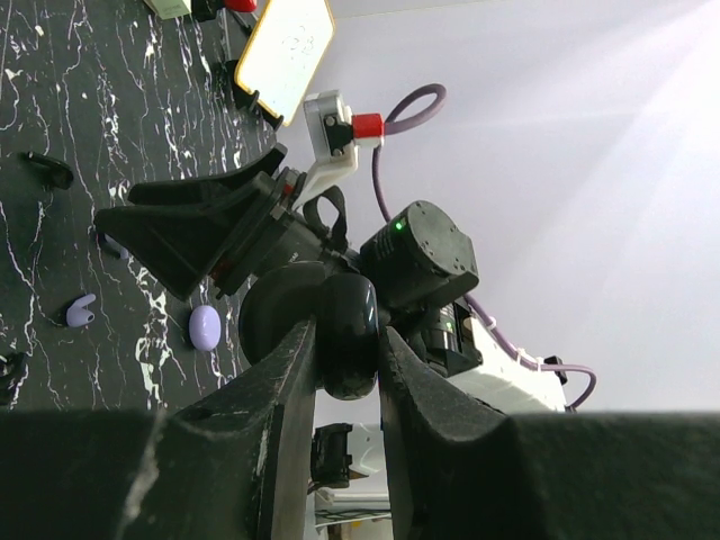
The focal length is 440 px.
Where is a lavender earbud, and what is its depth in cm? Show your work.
Location: (79, 317)
Edge pixels: (81, 297), (81, 326)
Span in the image = 326 − 297 = 29 px
Actual span ≈ 2.1 cm
Depth = focal length × actual span ÷ span in the image = 440 × 2.1 ÷ 29 = 31.9 cm
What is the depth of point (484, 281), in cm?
89.1
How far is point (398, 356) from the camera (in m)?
0.115
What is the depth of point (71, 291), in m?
0.307
